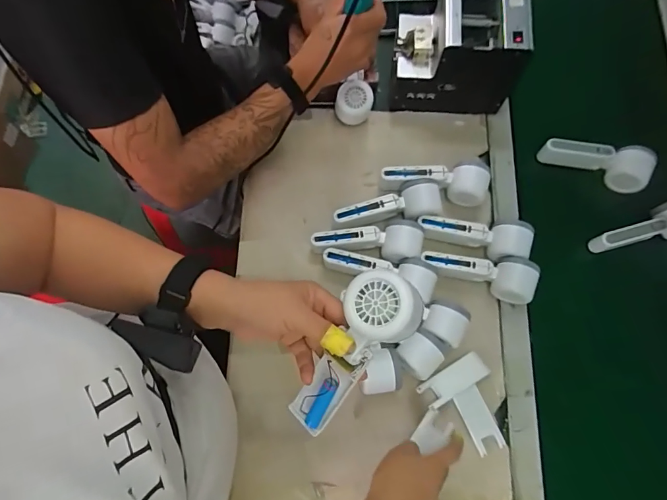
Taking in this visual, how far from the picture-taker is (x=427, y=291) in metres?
0.593

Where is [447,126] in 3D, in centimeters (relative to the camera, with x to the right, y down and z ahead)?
(19.3, -20.7, 71.8)

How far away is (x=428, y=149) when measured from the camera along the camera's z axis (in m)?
0.703

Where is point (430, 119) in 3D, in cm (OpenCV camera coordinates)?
(16.5, -22.1, 72.2)

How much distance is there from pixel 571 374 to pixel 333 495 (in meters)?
0.375

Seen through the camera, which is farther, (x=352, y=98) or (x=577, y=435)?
(x=352, y=98)

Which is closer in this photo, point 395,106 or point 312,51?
point 312,51

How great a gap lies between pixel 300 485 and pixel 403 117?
0.599 metres

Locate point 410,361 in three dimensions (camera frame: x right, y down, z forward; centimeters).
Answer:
(10.6, 15.4, 56.0)

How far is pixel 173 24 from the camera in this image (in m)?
0.604

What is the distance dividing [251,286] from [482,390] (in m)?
0.394

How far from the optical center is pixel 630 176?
2.133 feet

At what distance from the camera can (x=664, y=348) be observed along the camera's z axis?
1.822ft

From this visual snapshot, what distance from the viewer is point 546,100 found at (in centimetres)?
108.8

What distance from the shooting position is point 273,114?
581 mm

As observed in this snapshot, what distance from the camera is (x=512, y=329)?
0.609 metres

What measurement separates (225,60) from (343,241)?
576 mm

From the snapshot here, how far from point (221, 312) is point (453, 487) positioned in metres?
0.413

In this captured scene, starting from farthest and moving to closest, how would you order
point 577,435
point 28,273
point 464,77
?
1. point 464,77
2. point 577,435
3. point 28,273

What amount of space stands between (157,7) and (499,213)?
57.7 centimetres

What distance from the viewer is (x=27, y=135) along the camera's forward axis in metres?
1.335

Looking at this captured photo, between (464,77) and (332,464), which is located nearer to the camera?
(332,464)

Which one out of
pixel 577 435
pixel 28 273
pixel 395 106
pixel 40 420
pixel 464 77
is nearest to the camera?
pixel 40 420
